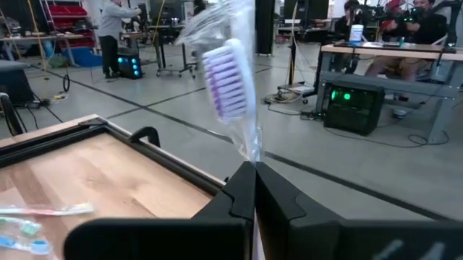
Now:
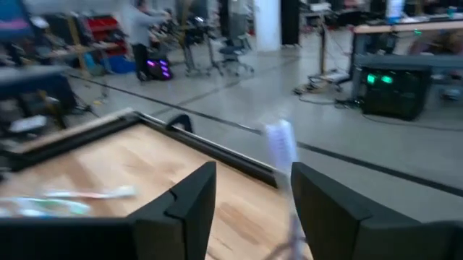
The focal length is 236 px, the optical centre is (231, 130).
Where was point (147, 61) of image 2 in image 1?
[118, 58]
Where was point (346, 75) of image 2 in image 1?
[312, 88]
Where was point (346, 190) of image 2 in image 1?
on the gripper
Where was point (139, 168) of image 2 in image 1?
[101, 183]
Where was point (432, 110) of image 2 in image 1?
[383, 127]
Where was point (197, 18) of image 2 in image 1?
[172, 17]
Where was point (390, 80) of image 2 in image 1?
[349, 97]
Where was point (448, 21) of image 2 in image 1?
[398, 49]
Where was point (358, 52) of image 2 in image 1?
[323, 69]
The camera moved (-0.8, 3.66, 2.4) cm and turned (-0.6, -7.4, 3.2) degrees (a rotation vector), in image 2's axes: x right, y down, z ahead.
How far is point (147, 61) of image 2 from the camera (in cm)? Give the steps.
Same point in image 1: (118, 58)
Lens distortion: small
With the camera's turn undone = (118, 58) rotated by (0.6, 7.4, -3.2) degrees = (150, 64)
Parallax in x = 150 - 147 = 3 px, too small to triangulate
Depth by eye ≈ 486.9 cm
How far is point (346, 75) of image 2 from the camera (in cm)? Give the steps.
Same point in image 1: (312, 88)
Lens distortion: small
With the camera's turn undone = (312, 88) rotated by (0.6, 7.4, -3.2) degrees = (345, 77)
Parallax in y = 77 - 75 = 2 px, too small to triangulate
Depth by eye ≈ 329.6 cm
